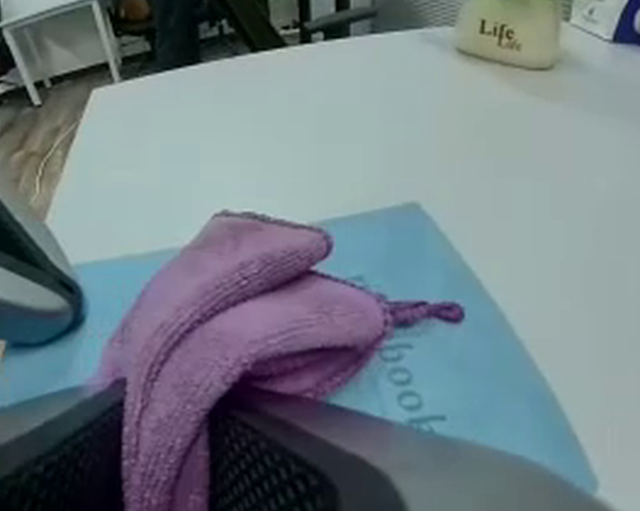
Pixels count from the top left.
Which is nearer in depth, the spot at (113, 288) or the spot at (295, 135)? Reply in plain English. Going with the spot at (113, 288).
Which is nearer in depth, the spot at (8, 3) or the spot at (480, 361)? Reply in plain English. Going with the spot at (480, 361).
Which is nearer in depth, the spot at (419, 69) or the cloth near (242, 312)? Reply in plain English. Going with the cloth near (242, 312).
